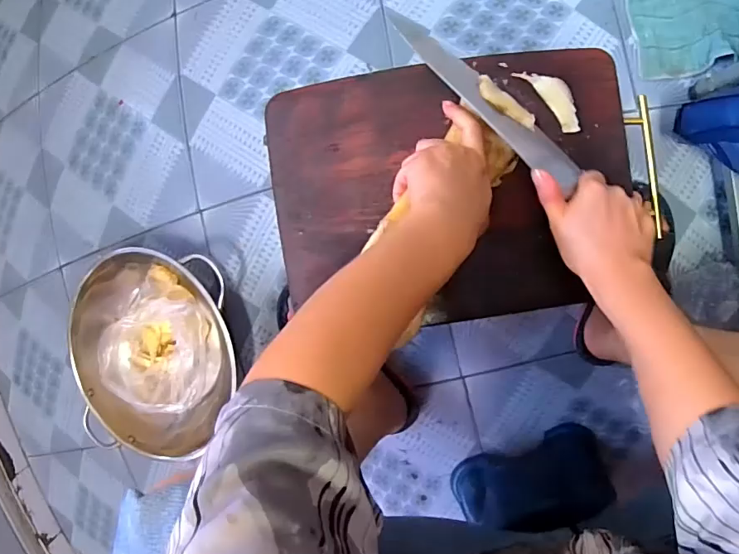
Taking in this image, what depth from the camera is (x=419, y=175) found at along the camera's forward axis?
409 mm

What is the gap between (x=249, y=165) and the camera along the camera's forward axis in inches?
26.63

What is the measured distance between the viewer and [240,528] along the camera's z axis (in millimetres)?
209

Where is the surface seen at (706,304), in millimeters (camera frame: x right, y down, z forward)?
(423, 32, 547)

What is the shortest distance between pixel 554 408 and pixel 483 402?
0.099 m

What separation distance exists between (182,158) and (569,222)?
0.544 meters

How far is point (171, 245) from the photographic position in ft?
2.353

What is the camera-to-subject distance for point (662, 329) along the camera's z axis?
0.320 meters

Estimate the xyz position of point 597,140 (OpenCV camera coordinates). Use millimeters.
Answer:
(213, -136, 444)

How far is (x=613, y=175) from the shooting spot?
44.3cm

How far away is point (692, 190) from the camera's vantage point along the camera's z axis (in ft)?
1.907

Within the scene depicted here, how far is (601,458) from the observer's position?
0.656m

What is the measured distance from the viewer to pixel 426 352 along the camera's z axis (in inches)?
26.81

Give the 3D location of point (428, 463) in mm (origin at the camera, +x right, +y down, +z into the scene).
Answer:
(76, 265, 695)
